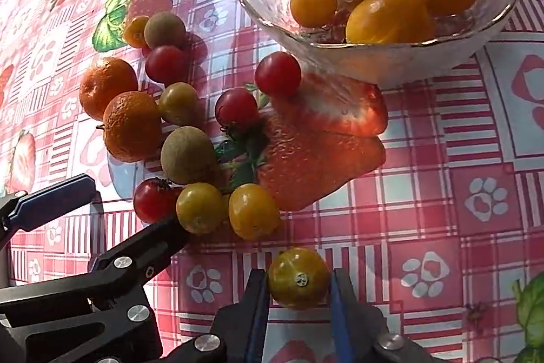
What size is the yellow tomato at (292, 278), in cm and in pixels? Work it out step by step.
Physical size ≈ 2.2 cm
Endpoints: (267, 278), (330, 278)
Size in pixels = 330 - 267 = 63 px
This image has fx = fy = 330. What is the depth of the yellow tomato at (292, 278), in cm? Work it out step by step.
Depth = focal length * physical size / size in pixels = 330 * 2.2 / 63 = 11.5 cm
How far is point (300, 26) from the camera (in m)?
0.144
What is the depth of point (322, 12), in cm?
13.5
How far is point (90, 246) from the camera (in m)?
0.168
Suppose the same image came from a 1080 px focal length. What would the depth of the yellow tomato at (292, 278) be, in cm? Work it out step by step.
Depth = focal length * physical size / size in pixels = 1080 * 2.2 / 63 = 37.7 cm
